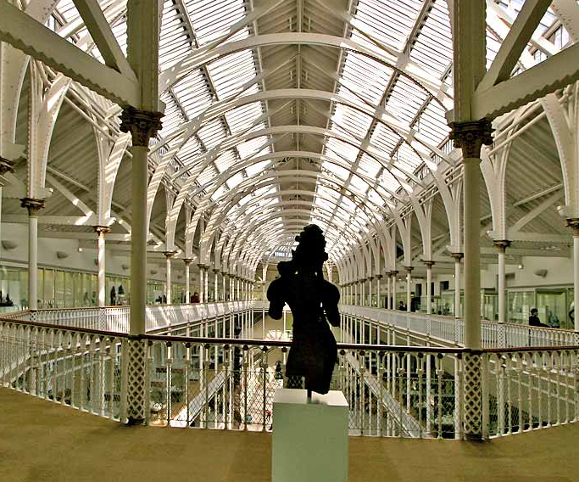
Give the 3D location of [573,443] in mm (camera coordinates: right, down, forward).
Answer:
(3378, 2396, 8054)

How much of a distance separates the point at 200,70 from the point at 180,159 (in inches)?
356

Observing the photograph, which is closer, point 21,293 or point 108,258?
point 21,293

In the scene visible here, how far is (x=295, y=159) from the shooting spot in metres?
42.3

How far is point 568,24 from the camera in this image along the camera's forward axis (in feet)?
37.4

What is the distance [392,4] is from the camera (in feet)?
59.2

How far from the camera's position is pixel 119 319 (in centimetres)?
2007

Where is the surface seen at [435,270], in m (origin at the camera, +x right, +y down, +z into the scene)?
(8.86, 1.76, 40.72)

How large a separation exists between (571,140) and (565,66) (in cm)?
860

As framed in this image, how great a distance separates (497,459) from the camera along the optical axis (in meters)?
7.25

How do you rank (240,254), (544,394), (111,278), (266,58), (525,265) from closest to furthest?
(544,394), (266,58), (525,265), (111,278), (240,254)

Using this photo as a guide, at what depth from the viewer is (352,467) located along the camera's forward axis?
21.7ft

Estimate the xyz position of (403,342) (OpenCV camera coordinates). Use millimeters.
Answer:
(5714, 5056, 33994)

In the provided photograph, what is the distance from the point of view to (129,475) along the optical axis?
6314mm

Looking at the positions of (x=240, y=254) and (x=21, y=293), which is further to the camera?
(x=240, y=254)

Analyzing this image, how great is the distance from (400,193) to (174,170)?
11.1 m

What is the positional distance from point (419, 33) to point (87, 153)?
12094 mm

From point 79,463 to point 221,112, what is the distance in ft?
56.0

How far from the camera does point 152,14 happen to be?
9.13 meters

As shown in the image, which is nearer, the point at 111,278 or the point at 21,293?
the point at 21,293

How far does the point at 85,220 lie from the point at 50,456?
49.2ft

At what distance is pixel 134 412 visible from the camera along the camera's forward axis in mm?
8615

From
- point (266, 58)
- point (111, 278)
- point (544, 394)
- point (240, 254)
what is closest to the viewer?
point (544, 394)
